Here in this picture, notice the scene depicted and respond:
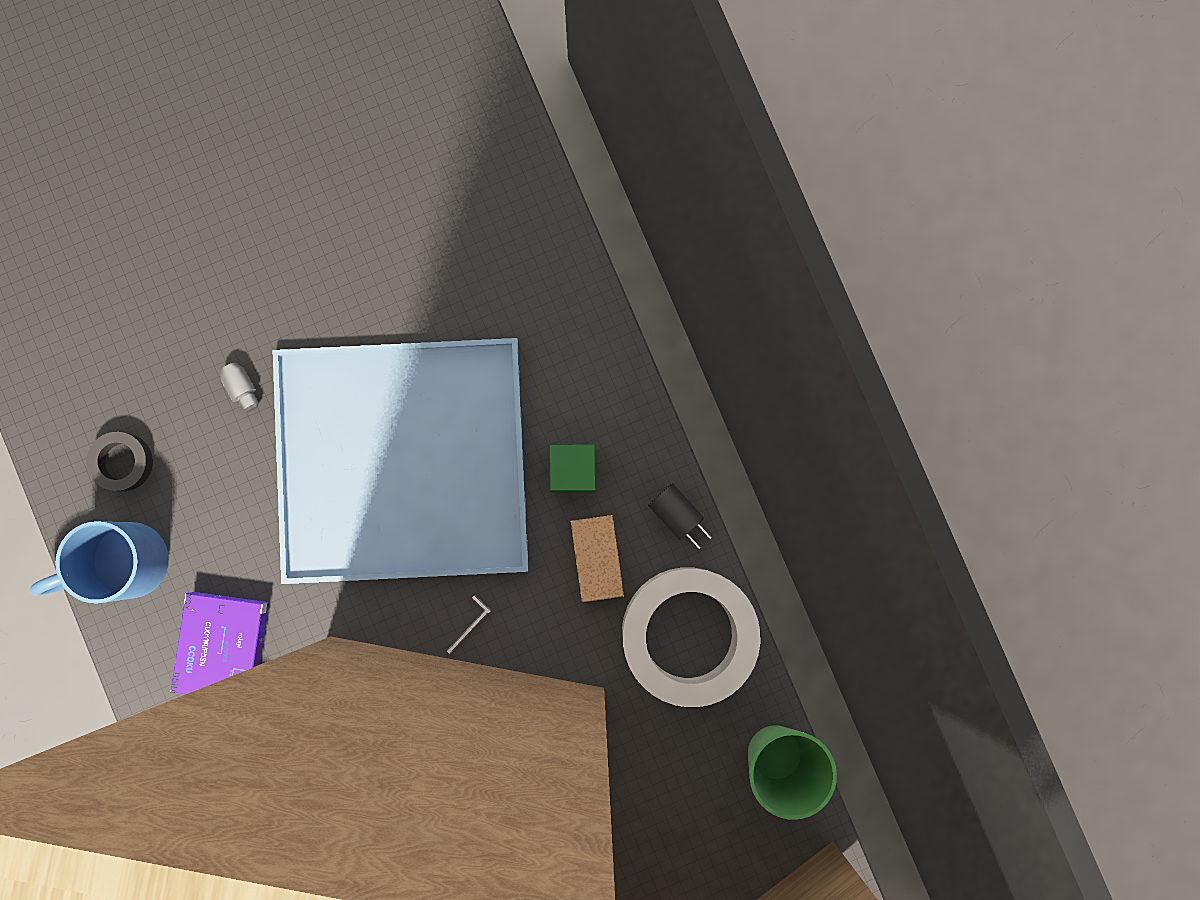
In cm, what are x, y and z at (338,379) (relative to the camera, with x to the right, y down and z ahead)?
(-22.7, -6.1, 120.9)

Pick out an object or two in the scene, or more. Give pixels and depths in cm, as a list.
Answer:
- box (217, 639): 117.4 cm

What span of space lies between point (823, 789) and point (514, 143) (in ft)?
1.990

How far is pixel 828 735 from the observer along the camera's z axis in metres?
2.027

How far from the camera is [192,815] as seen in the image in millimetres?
518

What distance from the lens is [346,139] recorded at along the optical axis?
122.5 centimetres

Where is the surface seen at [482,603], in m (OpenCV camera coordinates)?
(-0.101, 0.132, 1.198)

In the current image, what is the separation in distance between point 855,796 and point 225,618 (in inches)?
45.24

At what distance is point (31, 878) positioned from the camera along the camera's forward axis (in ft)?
1.471

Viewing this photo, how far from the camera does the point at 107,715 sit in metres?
2.026

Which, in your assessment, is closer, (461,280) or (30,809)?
(30,809)

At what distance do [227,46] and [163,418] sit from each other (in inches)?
13.11

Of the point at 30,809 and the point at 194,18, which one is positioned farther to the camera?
the point at 194,18

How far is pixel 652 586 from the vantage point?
115.5cm

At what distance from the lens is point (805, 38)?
208.7 centimetres

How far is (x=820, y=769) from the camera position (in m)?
1.125

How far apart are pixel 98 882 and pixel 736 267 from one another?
42.05 inches
